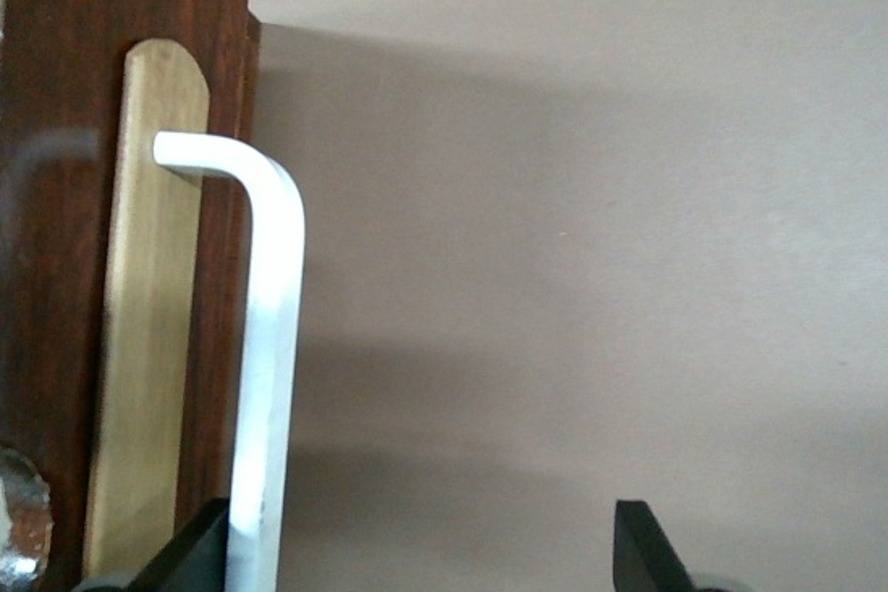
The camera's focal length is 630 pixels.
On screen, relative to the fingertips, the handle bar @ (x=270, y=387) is higher.
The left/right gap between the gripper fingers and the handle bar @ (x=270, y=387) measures 3.2 centimeters to the left.
